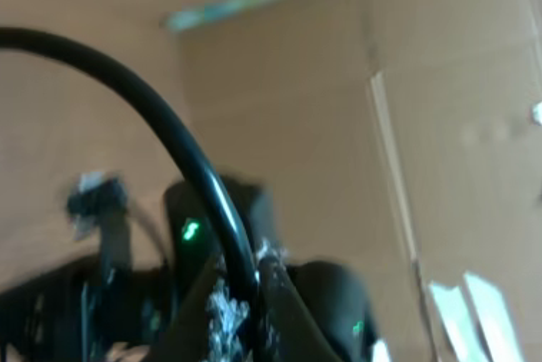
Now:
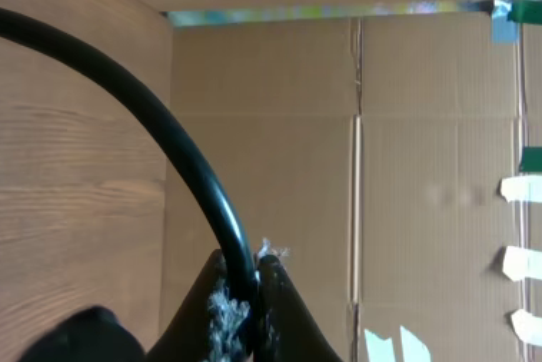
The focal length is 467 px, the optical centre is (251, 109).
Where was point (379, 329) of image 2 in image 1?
[444, 281]
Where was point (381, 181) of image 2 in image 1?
[412, 134]
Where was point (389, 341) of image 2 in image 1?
[456, 290]
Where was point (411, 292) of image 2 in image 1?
[467, 238]
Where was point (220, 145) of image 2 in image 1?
[247, 135]
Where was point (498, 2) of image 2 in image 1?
out of view
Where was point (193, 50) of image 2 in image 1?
[199, 50]
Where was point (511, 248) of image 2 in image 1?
out of view
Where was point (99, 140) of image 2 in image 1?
[127, 158]
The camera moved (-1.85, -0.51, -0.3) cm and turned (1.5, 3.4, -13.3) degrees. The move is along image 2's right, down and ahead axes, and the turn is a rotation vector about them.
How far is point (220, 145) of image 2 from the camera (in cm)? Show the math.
Match in image 1: (247, 135)
Lens distortion: small
With the camera's turn undone = (247, 135) rotated by (-1.5, -3.4, 13.3) degrees = (212, 142)
Parallax in x = 212 - 220 = -8 px, too small to triangulate
Depth by eye ≈ 105.8 cm
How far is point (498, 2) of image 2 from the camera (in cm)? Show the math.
Match in image 1: out of view, so can't triangulate
Depth by eye ≈ 91.3 cm
